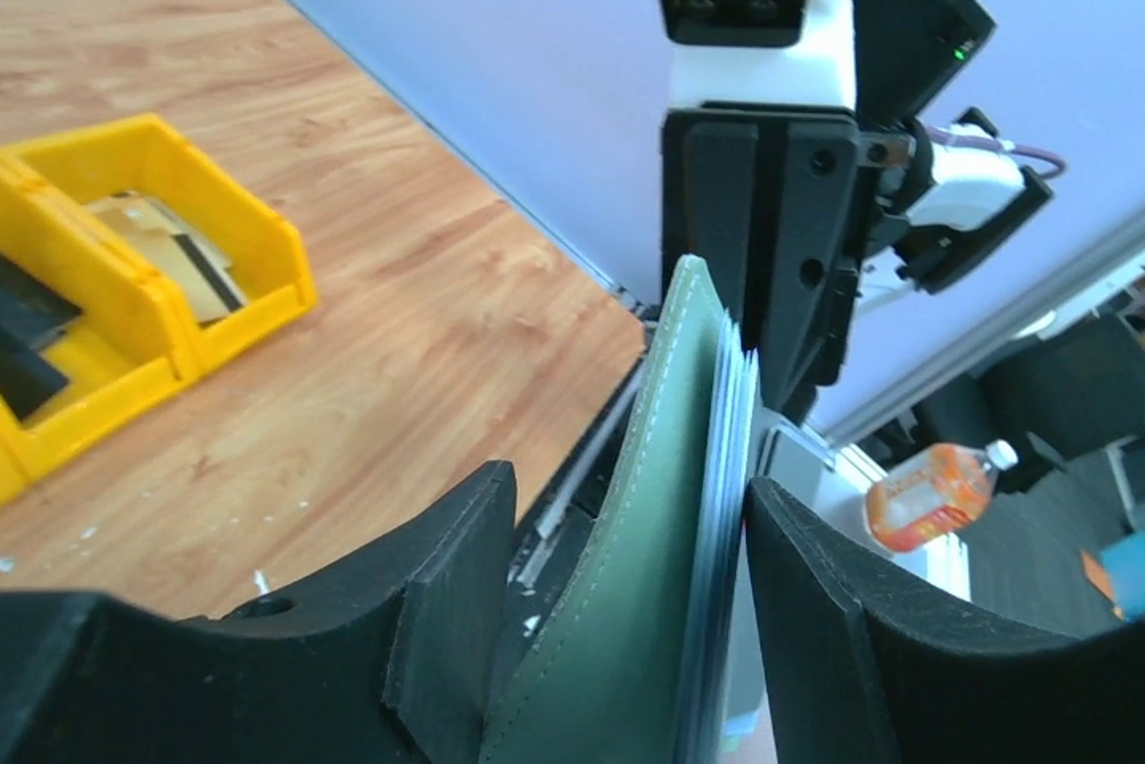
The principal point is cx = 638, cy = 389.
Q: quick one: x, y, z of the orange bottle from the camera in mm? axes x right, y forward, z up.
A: [369, 858, -132]
